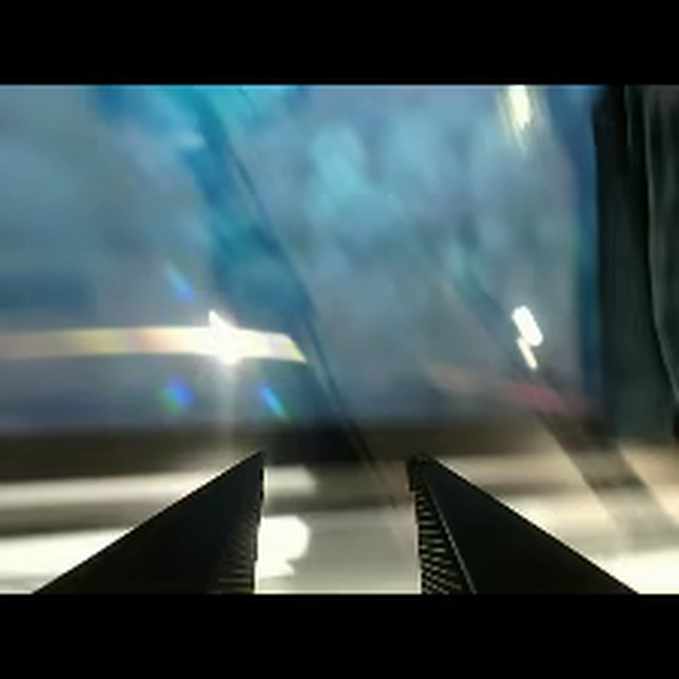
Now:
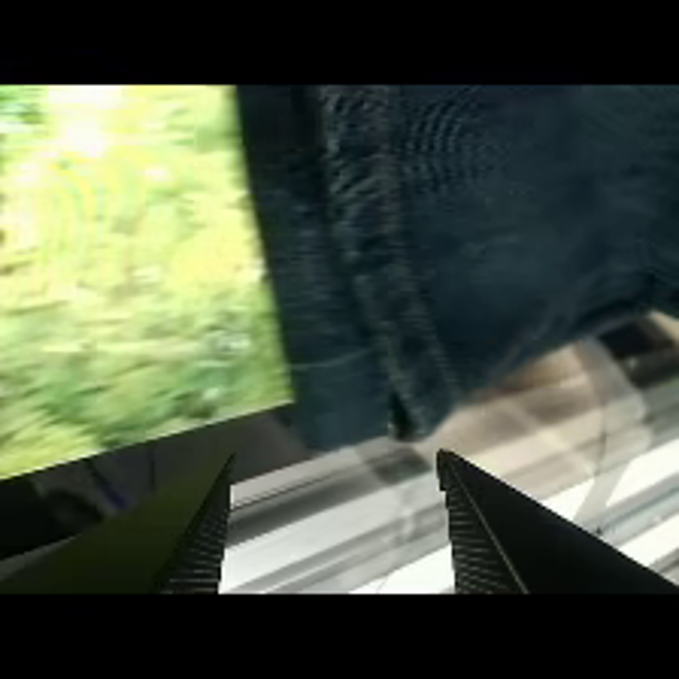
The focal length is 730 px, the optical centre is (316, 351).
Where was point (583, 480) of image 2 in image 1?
out of view
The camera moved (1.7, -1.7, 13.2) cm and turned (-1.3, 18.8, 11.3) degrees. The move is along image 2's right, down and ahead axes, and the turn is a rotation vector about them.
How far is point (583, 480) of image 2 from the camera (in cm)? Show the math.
Match in image 1: out of view, so can't triangulate
Depth ≈ 43.8 cm
